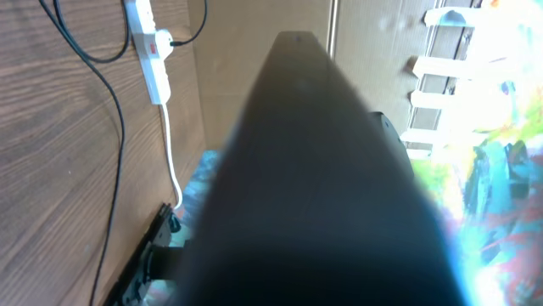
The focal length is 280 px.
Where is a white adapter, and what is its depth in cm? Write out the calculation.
Position in the image: (151, 39)
Endpoints: (138, 54), (170, 45)
Span in pixels = √((170 − 138)² + (54 − 45)²) = 33 px
Physical span ≈ 6.4 cm
Distance from the camera = focal length × physical span ÷ span in pixels = 280 × 6.4 ÷ 33 = 54.3 cm
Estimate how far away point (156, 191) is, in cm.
62.3
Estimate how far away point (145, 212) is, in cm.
57.5
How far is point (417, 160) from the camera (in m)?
1.034
